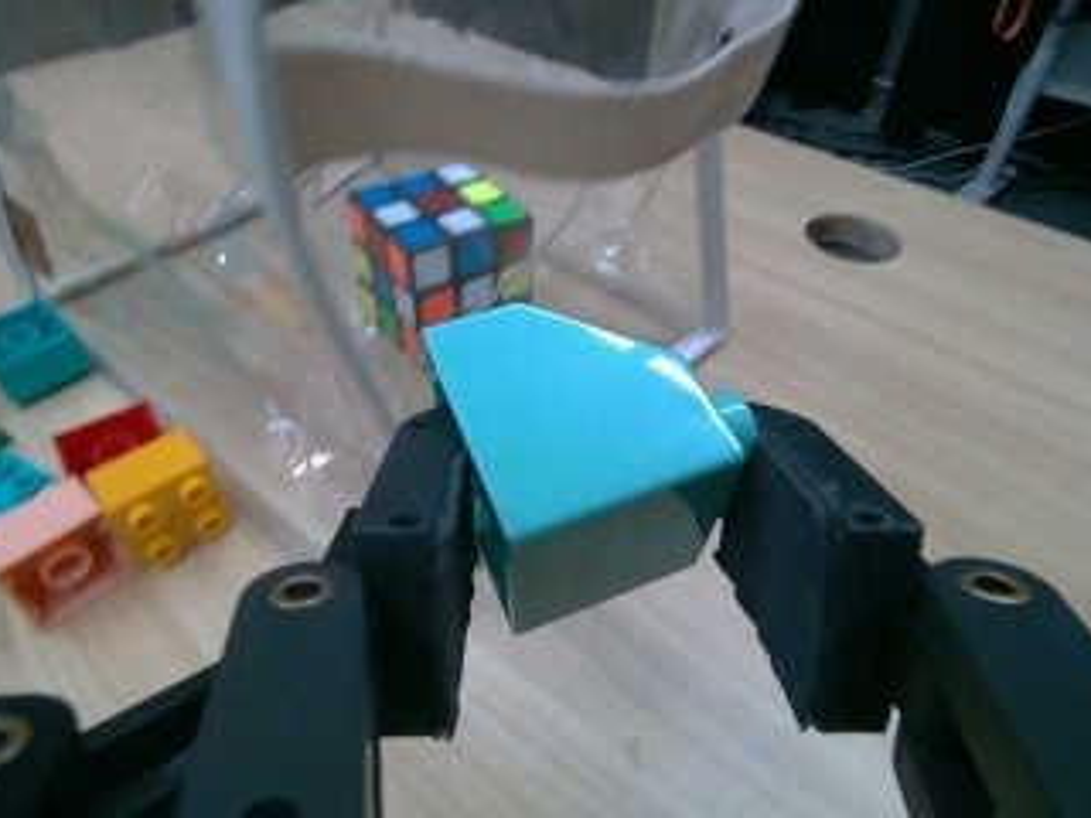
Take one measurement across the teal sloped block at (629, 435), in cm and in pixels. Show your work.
True span ≈ 3.4 cm
Edge pixels: (479, 478), (741, 403)
Apparent span = √((741 − 479)² + (478 − 403)²) = 273 px
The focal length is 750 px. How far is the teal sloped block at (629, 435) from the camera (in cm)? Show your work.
Distance = focal length × true span / apparent span = 750 × 3.4 / 273 = 9.3 cm
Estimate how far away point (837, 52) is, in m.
2.030
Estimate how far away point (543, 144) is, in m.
0.140
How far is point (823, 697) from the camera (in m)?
0.076
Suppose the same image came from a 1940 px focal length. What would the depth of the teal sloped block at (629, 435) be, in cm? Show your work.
Distance = focal length × true span / apparent span = 1940 × 3.4 / 273 = 24.2 cm
